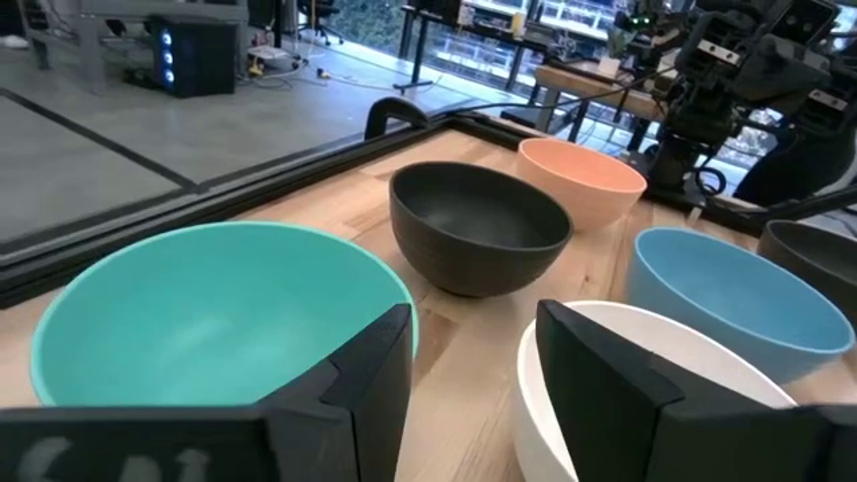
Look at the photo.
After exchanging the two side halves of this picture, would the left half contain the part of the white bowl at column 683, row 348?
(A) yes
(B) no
A
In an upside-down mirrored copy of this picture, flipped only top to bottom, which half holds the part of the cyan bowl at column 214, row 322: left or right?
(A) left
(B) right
A
